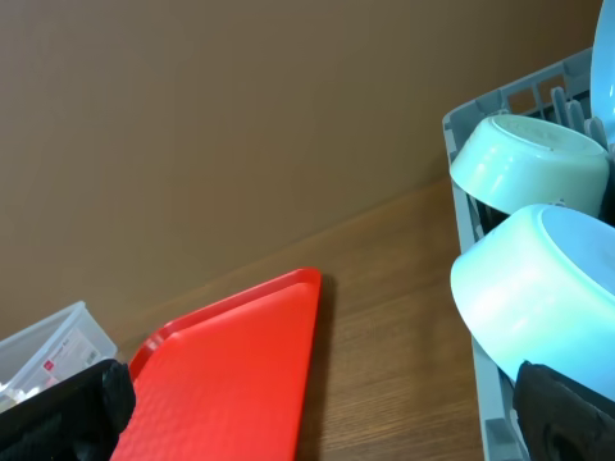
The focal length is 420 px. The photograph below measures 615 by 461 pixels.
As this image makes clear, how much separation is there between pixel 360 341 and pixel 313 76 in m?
0.347

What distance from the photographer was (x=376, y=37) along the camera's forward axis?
51.6cm

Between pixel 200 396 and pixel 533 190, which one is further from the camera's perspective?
pixel 200 396

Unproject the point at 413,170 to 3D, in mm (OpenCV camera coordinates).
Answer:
(152, -86, 591)

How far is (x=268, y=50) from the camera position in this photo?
0.537 metres

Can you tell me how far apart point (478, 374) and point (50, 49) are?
650 millimetres

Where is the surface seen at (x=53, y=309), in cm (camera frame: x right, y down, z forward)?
(-47.3, 14.7, 78.8)

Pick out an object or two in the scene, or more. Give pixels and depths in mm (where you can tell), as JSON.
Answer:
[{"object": "tub", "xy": [22, 359]}, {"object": "tray", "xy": [238, 372], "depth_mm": 450}]

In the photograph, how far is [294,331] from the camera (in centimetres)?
46.1

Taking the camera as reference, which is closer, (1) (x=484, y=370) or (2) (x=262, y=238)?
(1) (x=484, y=370)

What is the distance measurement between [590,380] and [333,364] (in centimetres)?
25.5

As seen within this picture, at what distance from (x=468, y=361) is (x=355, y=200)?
0.347 metres

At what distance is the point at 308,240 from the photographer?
648 millimetres

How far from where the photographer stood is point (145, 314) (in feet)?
2.442

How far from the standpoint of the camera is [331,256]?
0.565 metres

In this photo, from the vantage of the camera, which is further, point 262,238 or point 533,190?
point 262,238

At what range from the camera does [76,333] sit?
600 mm

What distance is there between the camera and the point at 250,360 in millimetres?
457
